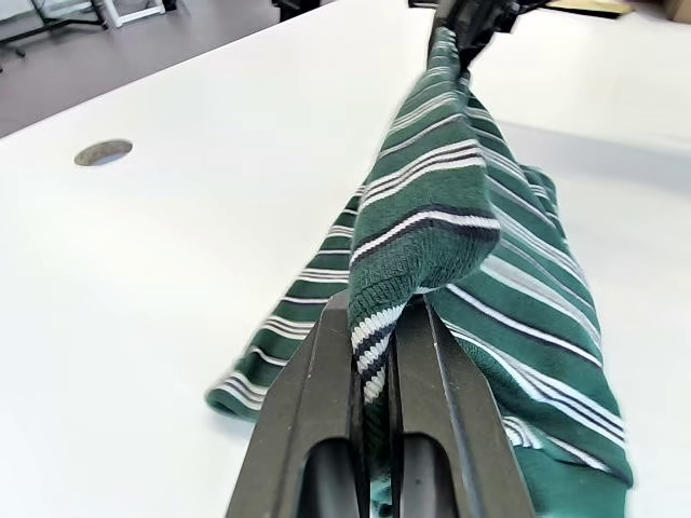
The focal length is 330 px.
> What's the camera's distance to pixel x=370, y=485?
6.5 centimetres.
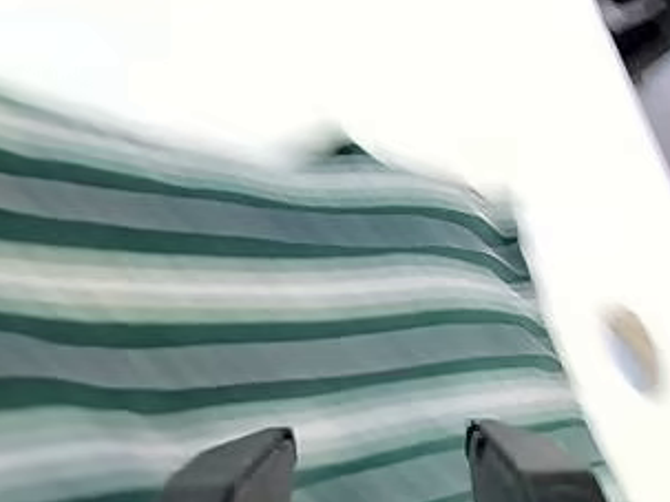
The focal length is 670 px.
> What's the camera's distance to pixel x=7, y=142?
17.5 centimetres.
